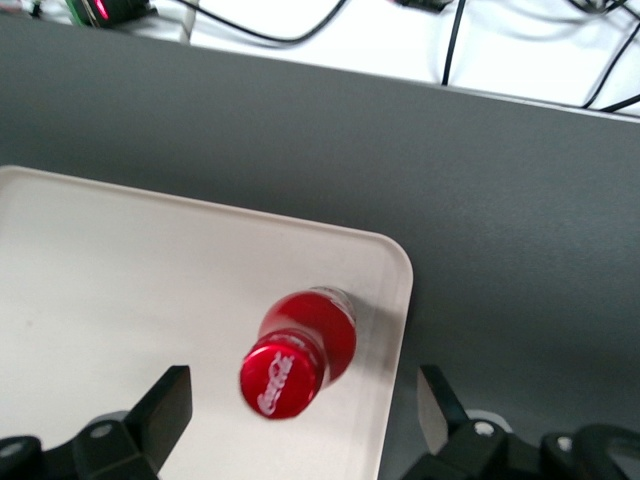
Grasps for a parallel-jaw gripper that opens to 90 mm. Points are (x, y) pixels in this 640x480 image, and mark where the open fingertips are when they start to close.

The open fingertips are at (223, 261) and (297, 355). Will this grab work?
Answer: No

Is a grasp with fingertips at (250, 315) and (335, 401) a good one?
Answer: Yes

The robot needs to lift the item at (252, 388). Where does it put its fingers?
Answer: [[242, 324], [340, 395]]

